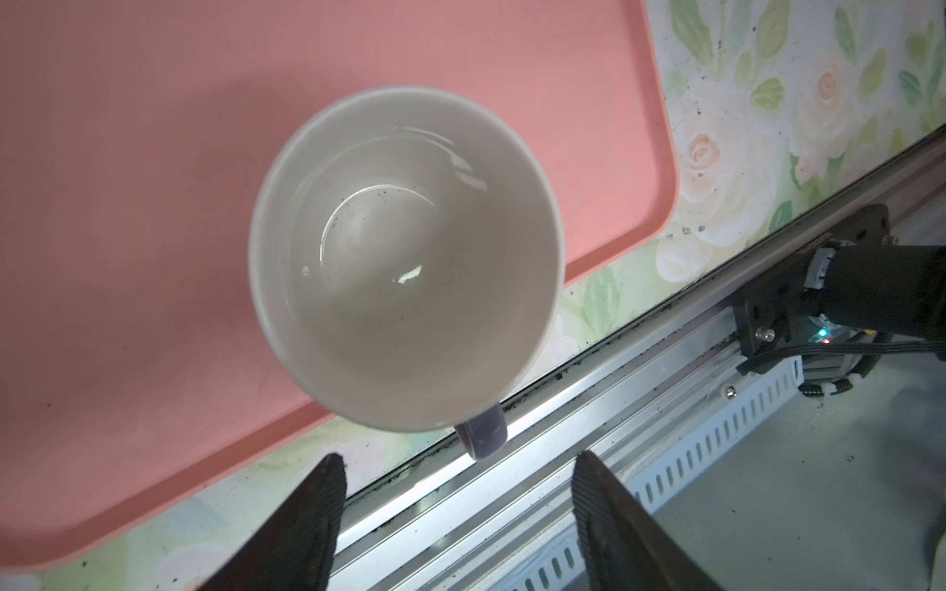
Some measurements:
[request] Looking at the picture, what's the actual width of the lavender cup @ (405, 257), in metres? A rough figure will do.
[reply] approx. 0.09 metres
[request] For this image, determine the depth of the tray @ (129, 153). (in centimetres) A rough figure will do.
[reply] approx. 13 centimetres
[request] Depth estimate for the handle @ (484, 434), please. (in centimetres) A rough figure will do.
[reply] approx. 12 centimetres
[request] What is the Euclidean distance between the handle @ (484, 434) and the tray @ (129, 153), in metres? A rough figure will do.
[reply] approx. 0.17 metres
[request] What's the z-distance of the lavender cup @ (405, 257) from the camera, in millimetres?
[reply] approx. 166 millimetres
